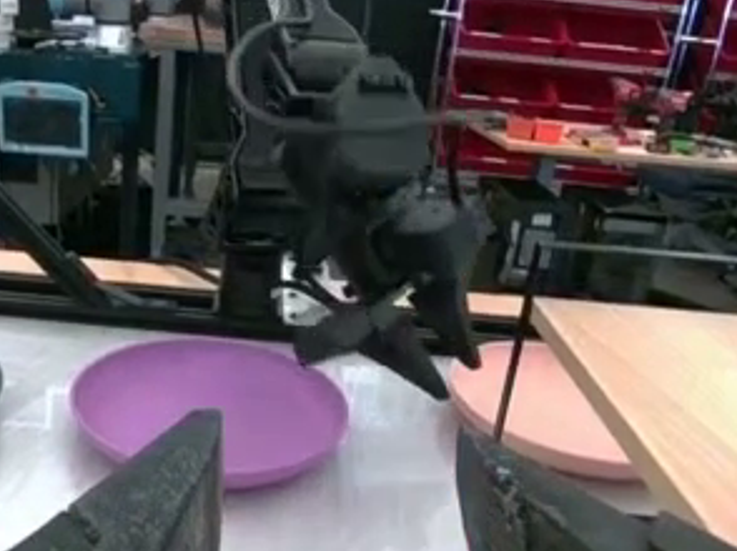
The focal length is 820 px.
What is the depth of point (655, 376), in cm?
37.4
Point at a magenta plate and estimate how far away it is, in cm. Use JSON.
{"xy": [149, 381], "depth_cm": 62.0}
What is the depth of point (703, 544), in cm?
6.8
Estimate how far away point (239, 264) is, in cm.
71.5
